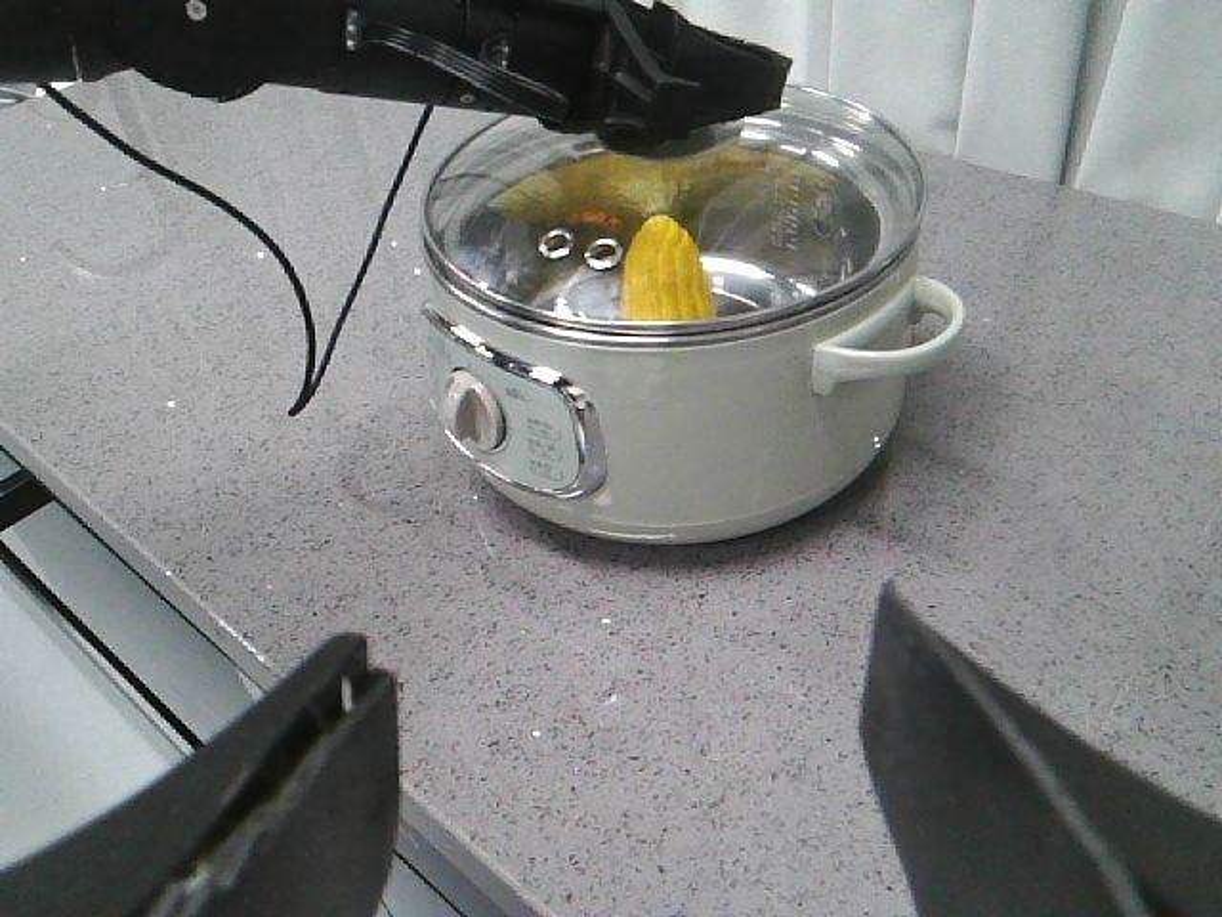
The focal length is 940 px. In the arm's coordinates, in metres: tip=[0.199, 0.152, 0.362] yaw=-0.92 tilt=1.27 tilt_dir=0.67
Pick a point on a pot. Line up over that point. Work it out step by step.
Pot: pixel (709, 438)
Spot straight below the gripper: below the image
Error right in the image ≈ 0.027 m
Error up in the image ≈ 0.238 m
Image right, in the arm's axes = (cos(yaw), sin(yaw)) = (cos(-0.92), sin(-0.92)) = (0.606, -0.796)
Image up, in the arm's axes = (-sin(yaw), cos(yaw)) = (0.796, 0.606)
Move = error right × image right + error up × image up = 0.027 × (0.606, -0.796) + 0.238 × (0.796, 0.606) = (0.206, 0.123) m
New position = tip + move = (0.199, 0.152) + (0.206, 0.123) = (0.405, 0.275) m
Distance to move = √(0.206² + 0.123²) = 0.240 m
Lined up already (within 0.02 m)? 0.240 ≥ 0.02, so no
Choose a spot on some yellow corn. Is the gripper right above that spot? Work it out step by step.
Yellow corn: pixel (665, 270)
Spot straight below the gripper: below the image
Error right in the image ≈ 0.015 m
Error up in the image ≈ 0.368 m
Image right, in the arm's axes = (cos(yaw), sin(yaw)) = (cos(-0.92), sin(-0.92)) = (0.606, -0.796)
Image up, in the arm's axes = (-sin(yaw), cos(yaw)) = (0.796, 0.606)
Move = error right × image right + error up × image up = 0.015 × (0.606, -0.796) + 0.368 × (0.796, 0.606) = (0.302, 0.211) m
New position = tip + move = (0.199, 0.152) + (0.302, 0.211) = (0.501, 0.363) m
Distance to move = √(0.302² + 0.211²) = 0.368 m
Lined up (within 0.02 m)? 0.368 ≥ 0.02, so no
